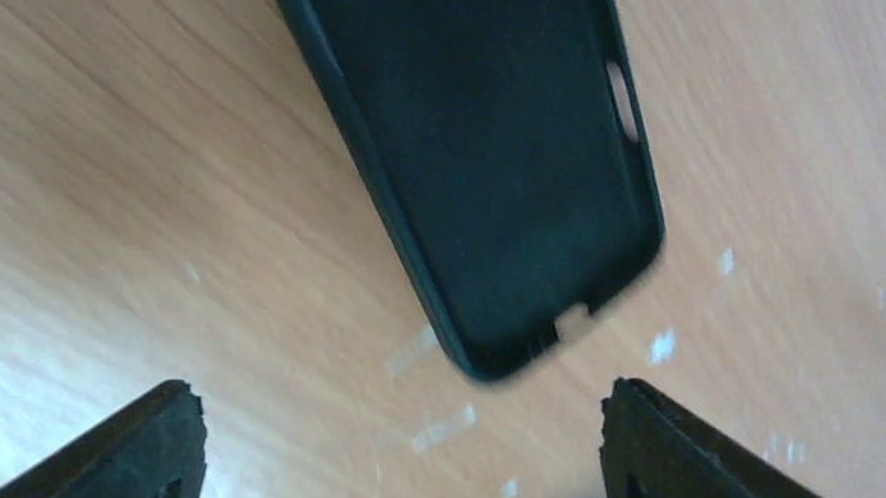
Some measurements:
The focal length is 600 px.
Question: Horizontally speaking, is the black case at (458, 38) right of the tool tip?
Answer: yes

Question: The black case at (458, 38): still ahead of the fingertips after they advance 10 centimetres in the direction they face?
Answer: no

Question: Per the end effector's camera, does it need to go up or down to point at the black case at (458, 38)?
Answer: The answer is up.

